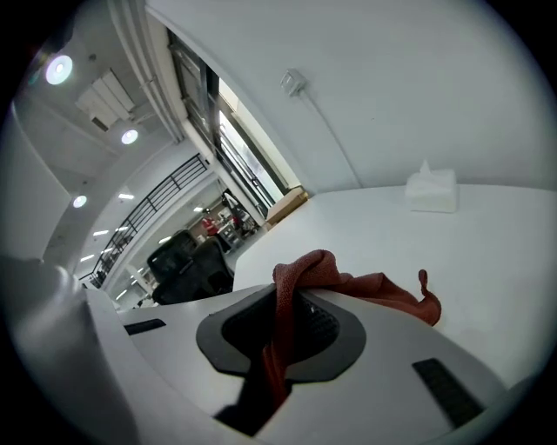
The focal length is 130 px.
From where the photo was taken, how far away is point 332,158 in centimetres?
52.1

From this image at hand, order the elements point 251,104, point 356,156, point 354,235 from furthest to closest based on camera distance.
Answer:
1. point 251,104
2. point 356,156
3. point 354,235

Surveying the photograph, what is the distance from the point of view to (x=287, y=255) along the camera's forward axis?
40.0 cm

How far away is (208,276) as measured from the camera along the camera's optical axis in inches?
28.94

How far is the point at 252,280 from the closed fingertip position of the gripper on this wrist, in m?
0.335

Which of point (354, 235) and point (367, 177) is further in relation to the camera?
point (367, 177)

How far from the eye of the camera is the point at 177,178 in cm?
396.8

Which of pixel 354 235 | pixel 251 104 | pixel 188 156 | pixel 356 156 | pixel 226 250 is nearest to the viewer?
pixel 354 235

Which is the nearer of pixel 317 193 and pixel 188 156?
pixel 317 193

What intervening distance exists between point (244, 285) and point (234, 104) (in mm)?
1926

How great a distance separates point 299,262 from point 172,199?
5382 millimetres

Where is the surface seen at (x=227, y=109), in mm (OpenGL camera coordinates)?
(-739, 1471, -1365)

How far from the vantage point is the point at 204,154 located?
347.1cm

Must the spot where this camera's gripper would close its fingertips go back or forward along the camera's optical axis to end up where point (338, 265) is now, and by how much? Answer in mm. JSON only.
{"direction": "forward", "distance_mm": 142}

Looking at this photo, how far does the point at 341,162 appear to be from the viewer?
19.64 inches

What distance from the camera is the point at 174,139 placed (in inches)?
144.03

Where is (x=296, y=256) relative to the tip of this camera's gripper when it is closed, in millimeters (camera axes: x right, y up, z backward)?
(44, -50, -260)

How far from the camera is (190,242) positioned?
66.6cm

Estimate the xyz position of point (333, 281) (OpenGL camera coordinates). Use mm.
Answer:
(43, -51, -102)

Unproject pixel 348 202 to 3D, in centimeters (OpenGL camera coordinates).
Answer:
(22.6, 6.1, -42.7)

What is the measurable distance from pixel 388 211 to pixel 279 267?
304 millimetres

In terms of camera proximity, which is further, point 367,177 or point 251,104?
point 251,104

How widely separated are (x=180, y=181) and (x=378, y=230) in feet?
18.576

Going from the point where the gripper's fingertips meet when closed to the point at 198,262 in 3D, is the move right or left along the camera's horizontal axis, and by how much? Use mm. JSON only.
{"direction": "left", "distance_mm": 476}

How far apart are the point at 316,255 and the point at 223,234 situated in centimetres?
387.0

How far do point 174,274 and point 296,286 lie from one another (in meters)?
0.740

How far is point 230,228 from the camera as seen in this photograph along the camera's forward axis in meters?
3.651
